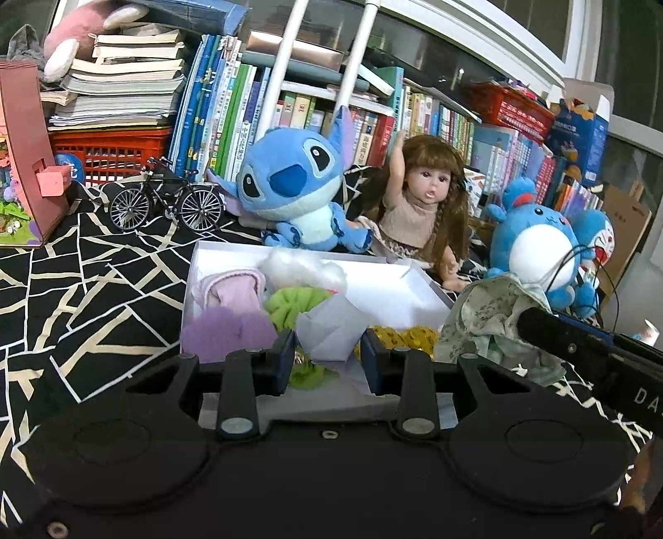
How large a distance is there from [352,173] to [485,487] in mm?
518

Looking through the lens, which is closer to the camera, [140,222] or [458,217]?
[140,222]

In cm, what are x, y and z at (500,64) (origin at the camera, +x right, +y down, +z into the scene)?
(47.7, -55.0, 63.2)

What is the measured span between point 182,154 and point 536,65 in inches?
37.67

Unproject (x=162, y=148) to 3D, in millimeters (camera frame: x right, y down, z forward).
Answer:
(-250, -170, 393)

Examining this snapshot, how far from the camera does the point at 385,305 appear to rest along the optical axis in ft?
1.234

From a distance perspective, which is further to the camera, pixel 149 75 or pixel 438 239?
pixel 438 239

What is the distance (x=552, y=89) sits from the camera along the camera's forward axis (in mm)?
645

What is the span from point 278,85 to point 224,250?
0.878 feet

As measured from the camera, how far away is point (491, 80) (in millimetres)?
572

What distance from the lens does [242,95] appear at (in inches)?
16.68

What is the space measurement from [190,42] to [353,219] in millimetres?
420

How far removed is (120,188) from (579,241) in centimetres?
89.1

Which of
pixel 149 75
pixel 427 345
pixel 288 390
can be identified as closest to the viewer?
pixel 288 390

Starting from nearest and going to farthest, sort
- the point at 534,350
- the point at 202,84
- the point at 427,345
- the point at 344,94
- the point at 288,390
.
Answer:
1. the point at 534,350
2. the point at 288,390
3. the point at 427,345
4. the point at 202,84
5. the point at 344,94

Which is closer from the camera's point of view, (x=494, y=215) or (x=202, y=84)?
(x=202, y=84)

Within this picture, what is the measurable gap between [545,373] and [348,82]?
1.520 feet

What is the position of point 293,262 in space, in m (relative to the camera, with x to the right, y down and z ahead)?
(-0.034, 0.000, 0.292)

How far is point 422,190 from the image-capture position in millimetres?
450

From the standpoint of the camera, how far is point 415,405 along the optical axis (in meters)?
0.065

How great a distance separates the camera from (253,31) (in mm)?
388

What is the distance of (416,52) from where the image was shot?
0.645m

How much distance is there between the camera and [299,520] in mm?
35
